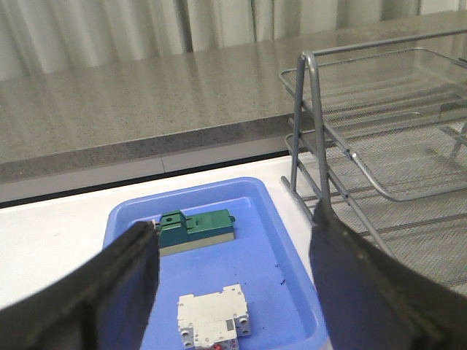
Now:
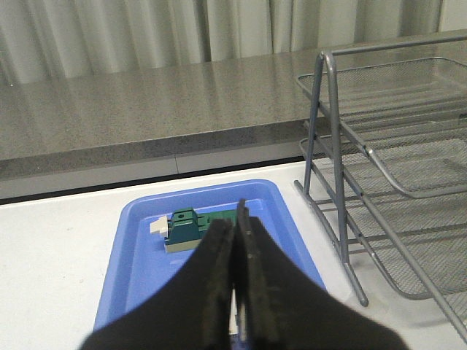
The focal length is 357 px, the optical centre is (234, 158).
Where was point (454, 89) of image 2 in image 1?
[435, 81]
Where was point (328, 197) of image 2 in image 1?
[314, 193]
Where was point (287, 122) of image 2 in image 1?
[271, 117]
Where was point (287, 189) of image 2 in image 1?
[274, 186]
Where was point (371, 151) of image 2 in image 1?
[354, 154]
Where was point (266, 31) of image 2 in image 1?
[248, 20]
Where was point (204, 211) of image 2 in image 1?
[193, 211]
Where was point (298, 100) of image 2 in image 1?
[282, 94]
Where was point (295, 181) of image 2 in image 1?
[282, 177]
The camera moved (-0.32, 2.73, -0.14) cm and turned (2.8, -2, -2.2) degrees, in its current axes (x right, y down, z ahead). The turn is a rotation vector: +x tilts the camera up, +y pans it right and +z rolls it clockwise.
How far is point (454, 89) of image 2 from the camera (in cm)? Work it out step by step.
In image 1: (435, 81)
Lens distortion: small
Without the rotation = (435, 81) rotated by (-2.8, 2, 2.2) degrees = (452, 106)
Disparity in y = 106 − 89 = 17 px
Pixels from centre = 106 − 158 = -52 px
Depth = (focal length × move down − pixels from centre × move ahead) / disparity = (357 × 2.73 − (-52) × (-0.14)) / 17 = (974.61 − 7.28) / 17 = 967.33 / 17 = 56.9 cm
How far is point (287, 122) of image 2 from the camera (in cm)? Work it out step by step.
In image 1: (271, 117)
Lens distortion: small
Without the rotation = (271, 117) rotated by (-2.8, 2, 2.2) degrees = (285, 136)
Disparity in y = 136 − 122 = 14 px
Pixels from centre = 136 − 158 = -22 px
Depth = (focal length × move down − pixels from centre × move ahead) / disparity = (357 × 2.73 − (-22) × (-0.14)) / 14 = (974.61 − 3.08) / 14 = 971.53 / 14 = 69.4 cm
